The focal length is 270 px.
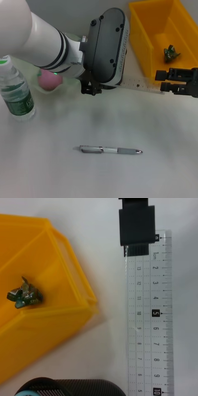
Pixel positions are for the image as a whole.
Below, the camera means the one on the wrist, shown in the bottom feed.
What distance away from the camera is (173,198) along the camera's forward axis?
0.332 meters

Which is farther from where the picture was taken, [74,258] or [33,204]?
[33,204]

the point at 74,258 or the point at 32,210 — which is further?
the point at 32,210

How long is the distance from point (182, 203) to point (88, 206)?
13.4 centimetres

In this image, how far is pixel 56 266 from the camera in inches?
15.63

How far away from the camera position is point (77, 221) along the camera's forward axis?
1.313ft

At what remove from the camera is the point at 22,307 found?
40.7 centimetres

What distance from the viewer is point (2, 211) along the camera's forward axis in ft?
1.648

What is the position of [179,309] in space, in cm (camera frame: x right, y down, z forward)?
(8.5, 1.3, 29.6)

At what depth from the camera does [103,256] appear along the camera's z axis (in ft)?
1.188

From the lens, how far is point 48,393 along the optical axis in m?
0.232

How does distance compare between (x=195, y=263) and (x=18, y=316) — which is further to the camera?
(x=195, y=263)

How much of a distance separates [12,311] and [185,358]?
0.862 feet

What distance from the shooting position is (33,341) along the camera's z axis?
307mm

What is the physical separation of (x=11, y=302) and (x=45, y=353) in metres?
0.107

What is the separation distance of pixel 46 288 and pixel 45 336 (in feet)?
0.359

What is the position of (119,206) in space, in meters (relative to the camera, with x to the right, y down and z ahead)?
(0.027, -0.120, 0.368)

